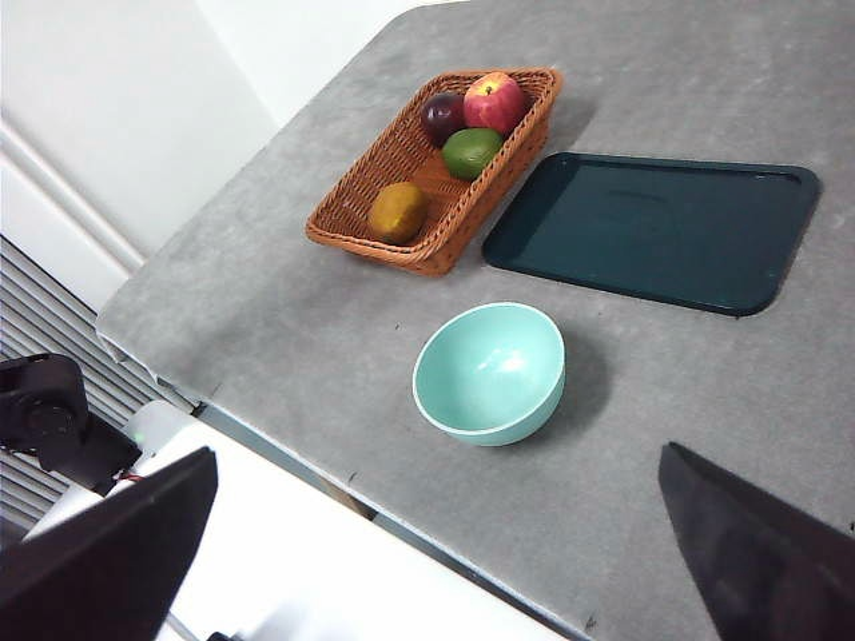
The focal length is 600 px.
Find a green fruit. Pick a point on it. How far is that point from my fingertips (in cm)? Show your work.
Where the fingertips would meet: pixel (443, 463), depth ~ 12.3 cm
Green fruit: pixel (470, 150), depth ~ 63.9 cm
Ahead = object depth - fingertip depth = 63.9 - 12.3 = 51.6 cm
Right of the fingertips ~ 3.4 cm
Down from the fingertips ~ -20.9 cm
Straight-line distance = sqrt(ahead**2 + right**2 + down**2) = sqrt(51.6**2 + 3.4**2 + (-20.9)**2) = 55.8 cm
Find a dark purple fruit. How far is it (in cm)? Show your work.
Pixel: (444, 116)
Edge pixels: (424, 129), (463, 100)
Span in pixels = sqrt((463 - 424)**2 + (129 - 100)**2) = 49 px
Actual span ~ 5.5 cm
Distance = focal length * actual span / span in pixels = 600 * 5.5 / 49 = 67.3 cm
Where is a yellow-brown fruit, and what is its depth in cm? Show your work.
Pixel: (398, 212)
Edge pixels: (372, 202), (423, 223)
Span in pixels = sqrt((423 - 372)**2 + (223 - 202)**2) = 55 px
Actual span ~ 5.9 cm
Distance = focal length * actual span / span in pixels = 600 * 5.9 / 55 = 64.4 cm
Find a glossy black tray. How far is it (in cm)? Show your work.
Pixel: (655, 231)
Edge pixels: (517, 194), (797, 247)
Span in pixels = sqrt((797 - 517)**2 + (247 - 194)**2) = 285 px
Actual span ~ 27.2 cm
Distance = focal length * actual span / span in pixels = 600 * 27.2 / 285 = 57.3 cm
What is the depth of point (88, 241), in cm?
144.8
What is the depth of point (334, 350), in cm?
61.0
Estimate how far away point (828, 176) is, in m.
0.51
